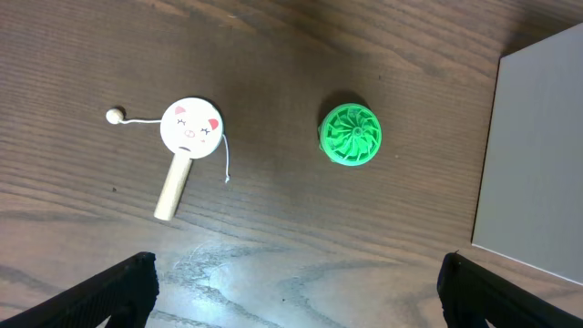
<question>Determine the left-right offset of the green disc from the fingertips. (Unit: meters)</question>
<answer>0.047 m to the right</answer>
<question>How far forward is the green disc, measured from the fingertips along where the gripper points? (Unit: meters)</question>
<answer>0.156 m</answer>
